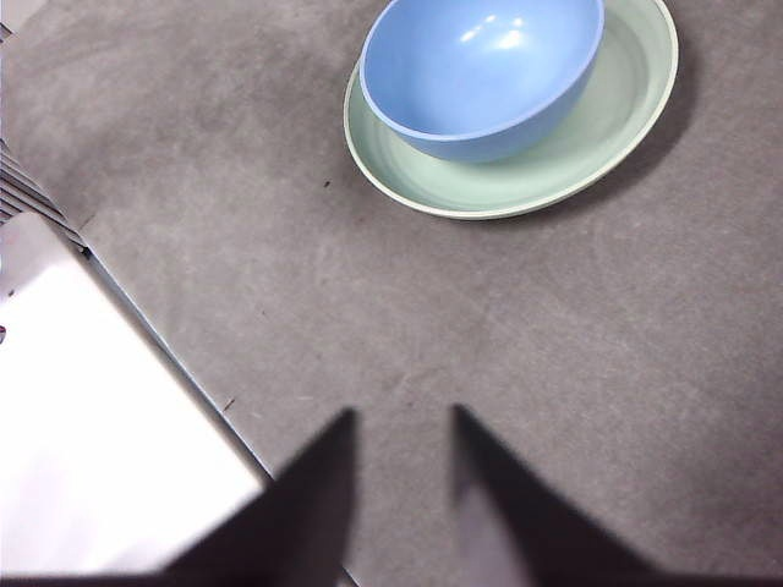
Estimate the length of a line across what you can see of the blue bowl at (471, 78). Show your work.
Real span ≈ 12.8 cm
Opposite edges: (360, 81), (586, 81)
Span in the image = 586 - 360 = 226 px
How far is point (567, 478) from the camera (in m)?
0.258
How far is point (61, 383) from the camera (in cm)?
37.9
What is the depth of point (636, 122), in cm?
30.2
